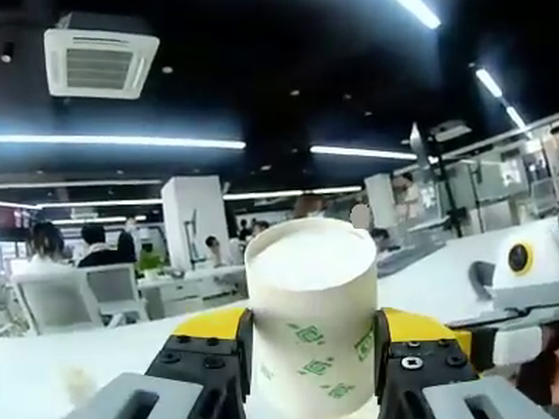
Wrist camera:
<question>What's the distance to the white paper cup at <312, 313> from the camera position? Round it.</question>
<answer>around 0.1 m</answer>
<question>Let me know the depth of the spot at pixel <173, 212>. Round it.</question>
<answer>around 5.0 m</answer>
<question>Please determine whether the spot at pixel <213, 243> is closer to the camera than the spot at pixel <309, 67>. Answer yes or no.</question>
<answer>no</answer>
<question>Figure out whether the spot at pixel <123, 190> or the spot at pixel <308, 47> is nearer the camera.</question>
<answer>the spot at pixel <308, 47></answer>
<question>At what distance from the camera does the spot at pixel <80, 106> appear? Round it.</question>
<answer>around 2.7 m</answer>
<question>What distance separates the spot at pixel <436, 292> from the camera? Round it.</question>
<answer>around 0.7 m</answer>
